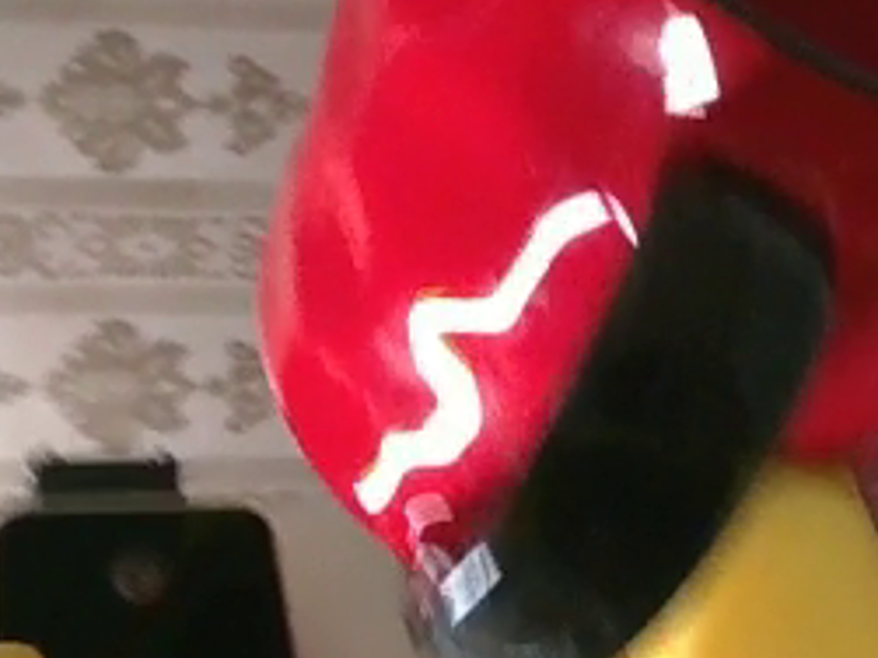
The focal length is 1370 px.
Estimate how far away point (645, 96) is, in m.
0.11
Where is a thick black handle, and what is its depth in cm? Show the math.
Position in the image: (648, 425)
Edge pixels: (559, 404), (734, 507)
Span in the image = sqrt((734 - 559)**2 + (507 - 404)**2) = 203 px
Real span ~ 1.6 cm
Depth = focal length * real span / span in the image = 1370 * 1.6 / 203 = 10.8 cm
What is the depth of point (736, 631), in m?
0.13
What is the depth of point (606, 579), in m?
0.11
